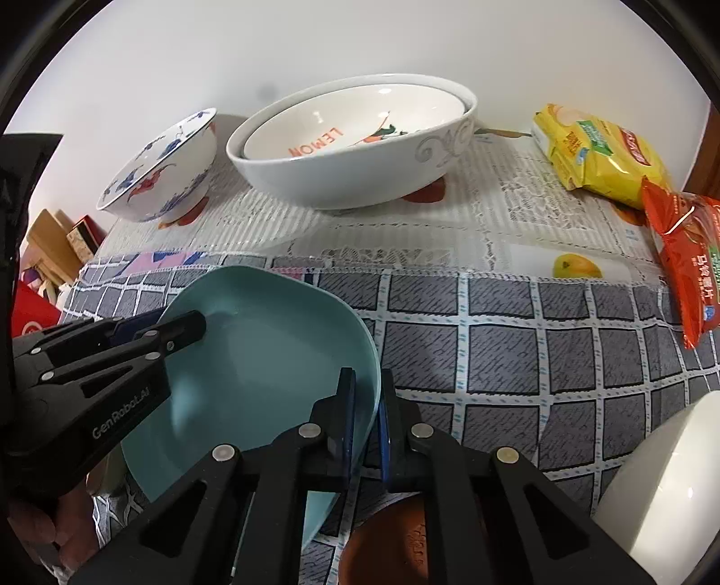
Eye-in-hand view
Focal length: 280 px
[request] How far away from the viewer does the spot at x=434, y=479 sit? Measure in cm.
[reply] Estimated at 5.7 centimeters.
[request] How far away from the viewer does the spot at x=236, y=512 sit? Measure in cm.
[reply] Estimated at 5.1 centimeters.
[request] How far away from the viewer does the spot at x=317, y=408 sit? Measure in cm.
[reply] Estimated at 9.1 centimeters.
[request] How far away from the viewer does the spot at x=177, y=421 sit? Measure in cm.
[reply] Estimated at 12.8 centimeters.
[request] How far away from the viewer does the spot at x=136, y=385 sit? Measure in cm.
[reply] Estimated at 7.5 centimeters.
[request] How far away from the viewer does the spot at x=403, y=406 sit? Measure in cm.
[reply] Estimated at 9.2 centimeters.
